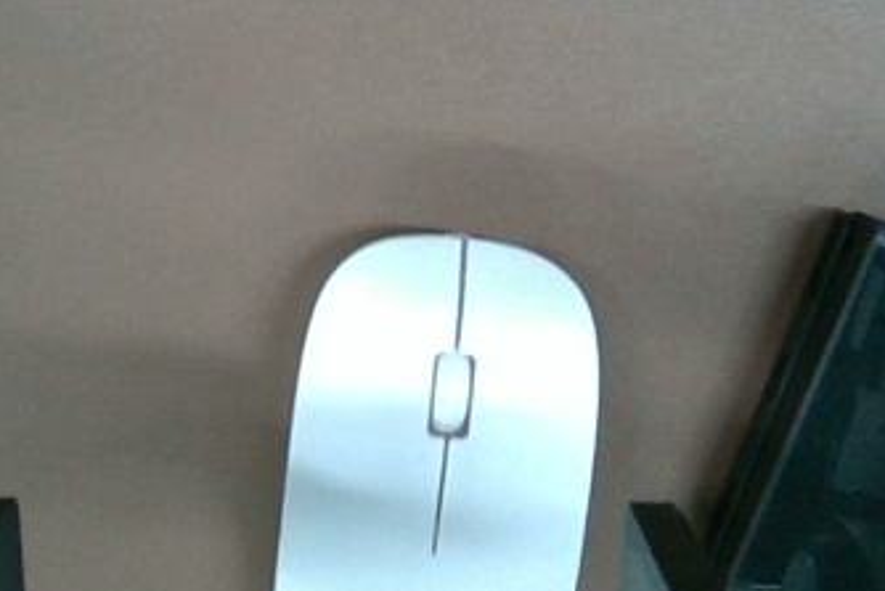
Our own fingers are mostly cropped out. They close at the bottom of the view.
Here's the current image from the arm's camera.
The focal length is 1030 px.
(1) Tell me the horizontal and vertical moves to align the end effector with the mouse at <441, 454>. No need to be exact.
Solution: 2 cm to the right and 1 cm up
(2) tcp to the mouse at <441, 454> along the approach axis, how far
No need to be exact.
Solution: 2 cm
